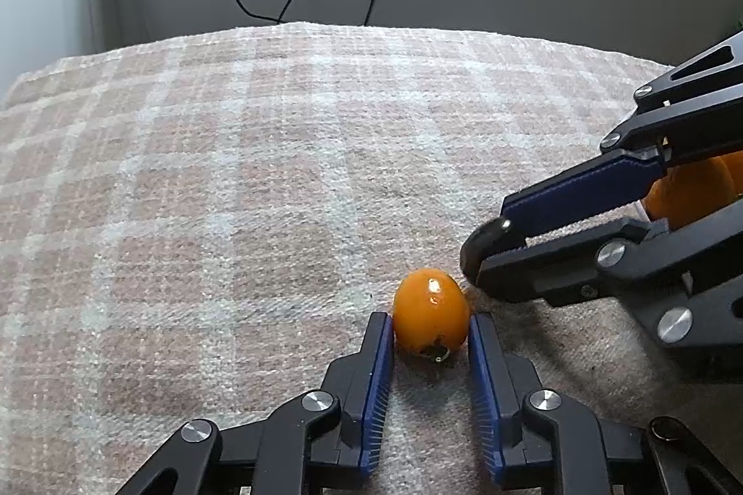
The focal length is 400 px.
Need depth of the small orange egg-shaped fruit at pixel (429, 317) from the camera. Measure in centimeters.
11.2
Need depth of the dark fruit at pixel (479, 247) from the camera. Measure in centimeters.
13.3
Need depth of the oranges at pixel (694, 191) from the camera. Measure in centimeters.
12.3
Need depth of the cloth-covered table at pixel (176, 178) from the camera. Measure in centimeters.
14.8
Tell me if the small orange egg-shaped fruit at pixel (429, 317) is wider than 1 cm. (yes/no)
yes
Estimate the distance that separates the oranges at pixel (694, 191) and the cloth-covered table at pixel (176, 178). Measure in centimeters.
20.6
